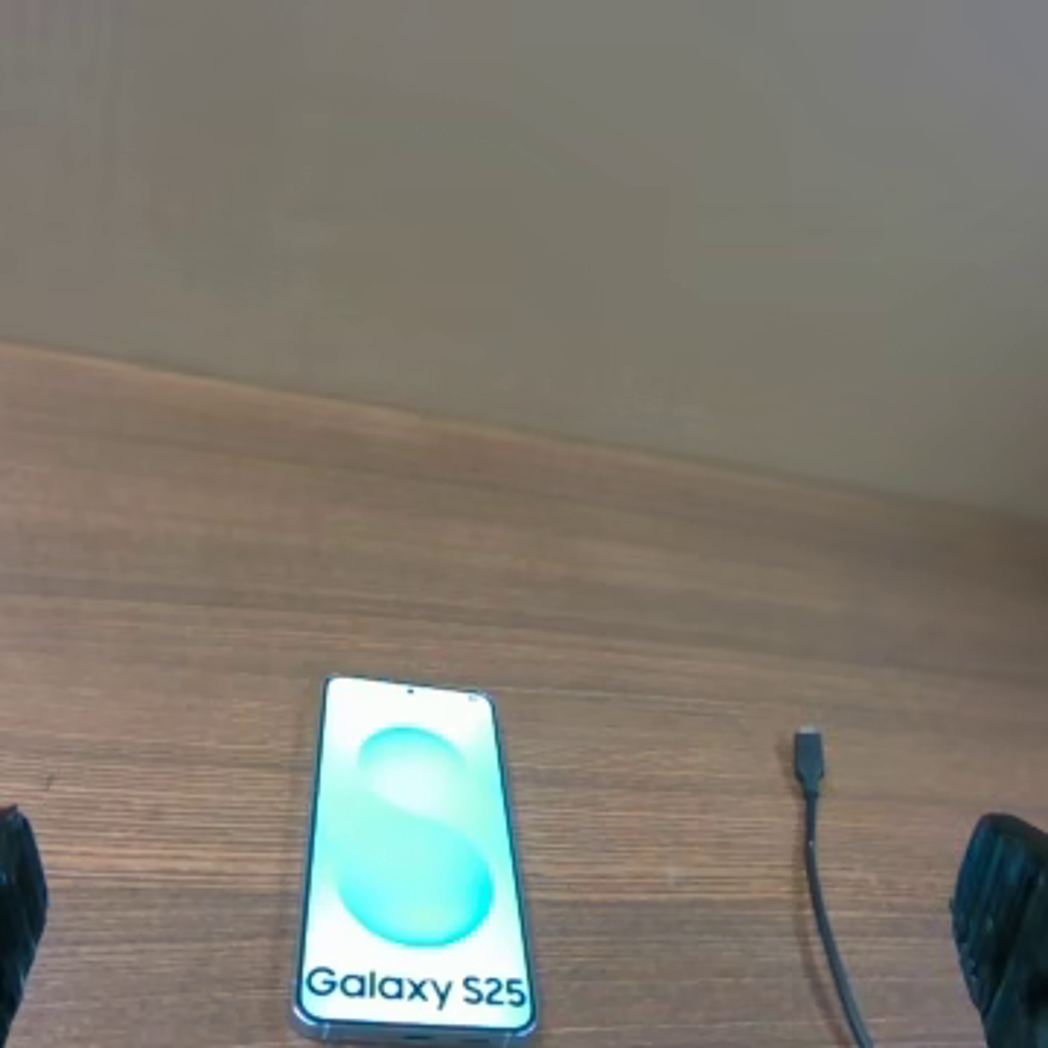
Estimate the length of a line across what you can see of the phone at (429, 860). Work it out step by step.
Actual size ≈ 6.8 cm
Edges: (310, 855), (516, 865)
Size in pixels = sqrt((516 - 310)^2 + (865 - 855)^2) = 206 px
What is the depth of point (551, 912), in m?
0.31
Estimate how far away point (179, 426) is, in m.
0.53
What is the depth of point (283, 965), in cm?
27.0
